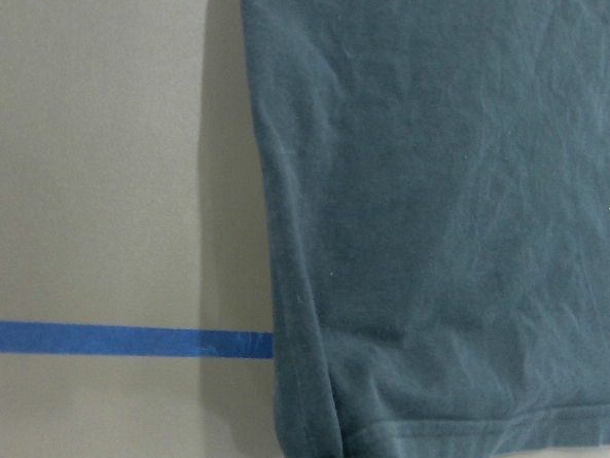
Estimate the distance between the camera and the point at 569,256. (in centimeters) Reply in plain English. About 25.5cm from the camera.
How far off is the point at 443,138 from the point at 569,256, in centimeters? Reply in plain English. Best guess: 10.0cm.
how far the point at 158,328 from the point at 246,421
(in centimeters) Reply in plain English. Looks like 4.8cm.
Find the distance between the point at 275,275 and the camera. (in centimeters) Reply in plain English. Somewhere near 18.5cm.
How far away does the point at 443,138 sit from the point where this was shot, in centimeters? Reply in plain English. I'd estimate 22.4cm.
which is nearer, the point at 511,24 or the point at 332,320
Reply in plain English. Looks like the point at 332,320.
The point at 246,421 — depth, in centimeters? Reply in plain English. That's 17.8cm.
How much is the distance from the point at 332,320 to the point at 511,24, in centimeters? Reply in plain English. I'd say 18.2cm.
